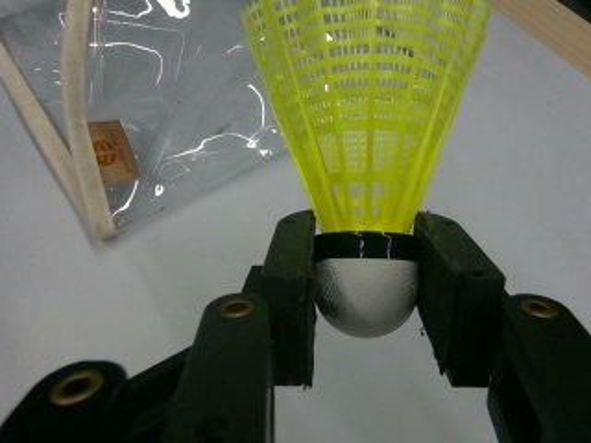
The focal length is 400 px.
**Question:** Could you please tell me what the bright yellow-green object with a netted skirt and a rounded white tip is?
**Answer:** A badminton shuttlecock

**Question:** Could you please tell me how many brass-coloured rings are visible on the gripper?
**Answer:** There are three brass-coloured rings visible on the gripper.

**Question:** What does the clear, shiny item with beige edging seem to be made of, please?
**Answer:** Transparent plastic

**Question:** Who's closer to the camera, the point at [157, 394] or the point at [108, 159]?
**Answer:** the point at [157, 394]

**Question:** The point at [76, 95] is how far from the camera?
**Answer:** 20.1 cm

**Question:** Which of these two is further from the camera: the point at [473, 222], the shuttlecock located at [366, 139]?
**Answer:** the point at [473, 222]

